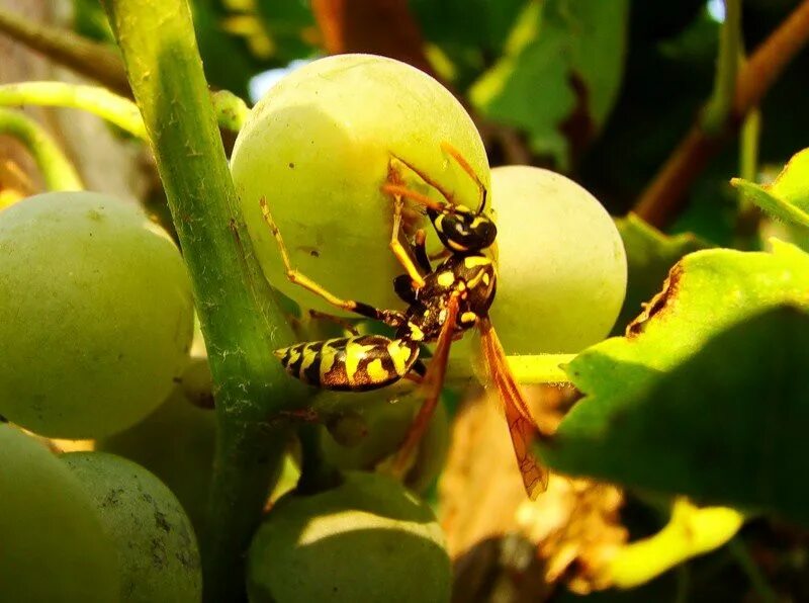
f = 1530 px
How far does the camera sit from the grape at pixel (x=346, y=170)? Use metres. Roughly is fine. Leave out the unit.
0.08
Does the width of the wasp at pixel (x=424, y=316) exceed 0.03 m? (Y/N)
N
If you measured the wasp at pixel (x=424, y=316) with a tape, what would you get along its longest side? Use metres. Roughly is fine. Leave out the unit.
0.02
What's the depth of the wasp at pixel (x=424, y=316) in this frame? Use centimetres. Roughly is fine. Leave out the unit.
10
